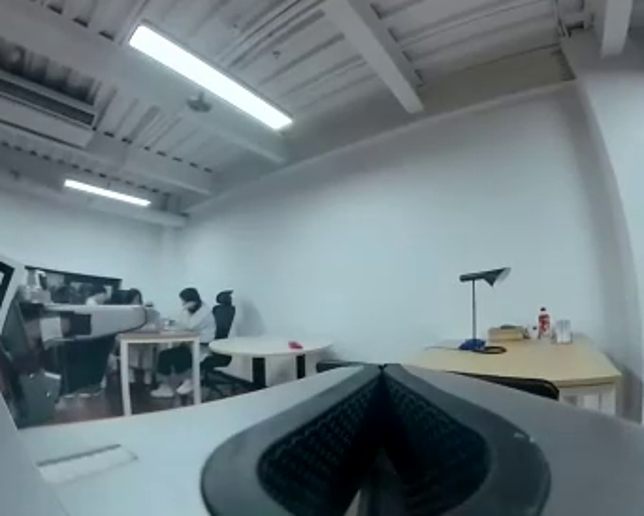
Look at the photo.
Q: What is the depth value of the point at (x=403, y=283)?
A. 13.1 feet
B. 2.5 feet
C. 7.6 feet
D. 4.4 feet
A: C
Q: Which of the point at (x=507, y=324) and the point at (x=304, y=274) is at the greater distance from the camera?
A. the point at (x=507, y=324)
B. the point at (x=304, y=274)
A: B
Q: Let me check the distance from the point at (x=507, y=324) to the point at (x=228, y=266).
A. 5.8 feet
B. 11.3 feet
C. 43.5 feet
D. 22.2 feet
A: B
